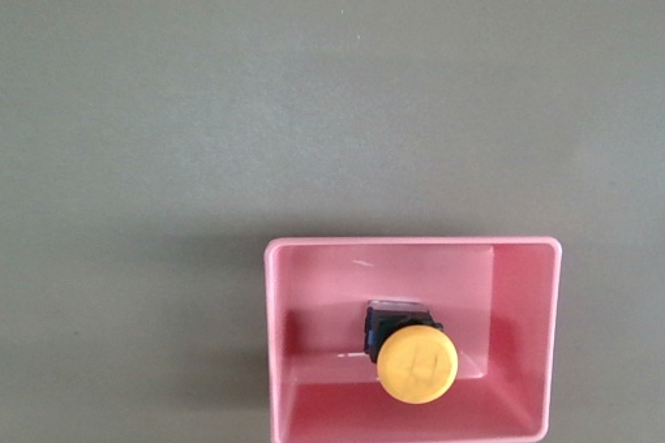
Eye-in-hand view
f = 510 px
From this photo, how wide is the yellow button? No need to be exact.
38 mm
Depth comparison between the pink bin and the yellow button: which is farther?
the pink bin
